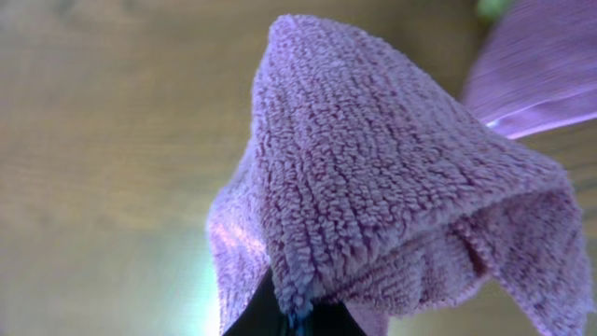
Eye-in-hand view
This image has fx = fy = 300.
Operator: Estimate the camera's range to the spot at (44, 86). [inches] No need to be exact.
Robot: About 14 in.
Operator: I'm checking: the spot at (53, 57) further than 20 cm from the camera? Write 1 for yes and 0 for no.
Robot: 1
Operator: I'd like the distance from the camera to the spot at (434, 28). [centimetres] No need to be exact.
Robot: I'd estimate 26 cm.
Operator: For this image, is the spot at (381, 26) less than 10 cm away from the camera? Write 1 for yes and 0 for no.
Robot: 0
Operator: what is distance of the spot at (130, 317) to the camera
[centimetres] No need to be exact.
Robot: Depth: 34 cm.
